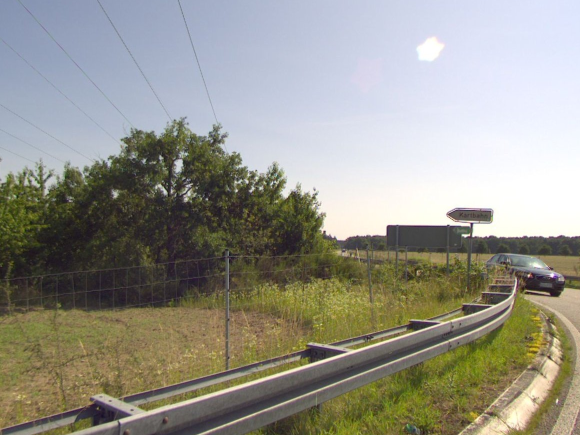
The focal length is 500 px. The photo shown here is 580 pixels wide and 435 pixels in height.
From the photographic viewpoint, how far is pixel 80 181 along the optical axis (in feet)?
76.1

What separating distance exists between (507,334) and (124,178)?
1496cm

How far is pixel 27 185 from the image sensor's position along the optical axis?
71.0 feet

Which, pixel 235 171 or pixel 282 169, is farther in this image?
pixel 282 169

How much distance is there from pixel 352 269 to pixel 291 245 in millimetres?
4040

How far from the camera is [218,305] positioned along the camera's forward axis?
17.5m

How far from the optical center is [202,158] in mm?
20316

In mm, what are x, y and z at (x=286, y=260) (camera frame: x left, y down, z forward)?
(205, 1851, 22272)

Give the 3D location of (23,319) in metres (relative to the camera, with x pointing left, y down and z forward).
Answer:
(8.30, 3.06, 14.39)

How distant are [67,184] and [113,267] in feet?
22.5

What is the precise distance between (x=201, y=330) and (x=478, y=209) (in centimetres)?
936

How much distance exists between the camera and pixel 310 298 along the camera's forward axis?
53.8 ft

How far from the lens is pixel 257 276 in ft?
68.0

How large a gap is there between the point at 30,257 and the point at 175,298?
304 inches

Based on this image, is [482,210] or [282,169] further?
[282,169]

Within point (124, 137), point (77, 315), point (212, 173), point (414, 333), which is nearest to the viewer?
point (414, 333)

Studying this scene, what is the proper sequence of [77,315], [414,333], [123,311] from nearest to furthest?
[414,333] < [77,315] < [123,311]

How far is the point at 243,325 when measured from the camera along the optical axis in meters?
13.8

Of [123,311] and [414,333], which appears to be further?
[123,311]

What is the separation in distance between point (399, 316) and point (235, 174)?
11825mm

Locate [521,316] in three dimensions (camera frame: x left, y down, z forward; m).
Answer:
(-4.01, 1.69, 9.37)

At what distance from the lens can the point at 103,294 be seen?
19.0 m

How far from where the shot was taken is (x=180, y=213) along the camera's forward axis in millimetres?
20077
